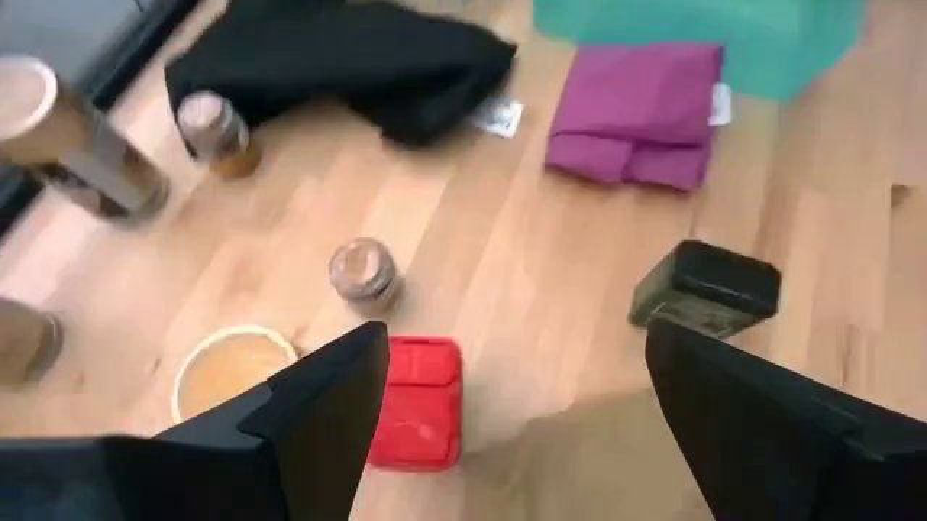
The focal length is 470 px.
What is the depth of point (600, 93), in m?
0.370
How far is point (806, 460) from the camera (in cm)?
6.2
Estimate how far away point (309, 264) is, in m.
0.349
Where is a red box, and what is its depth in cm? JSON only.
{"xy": [413, 403], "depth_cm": 23.3}
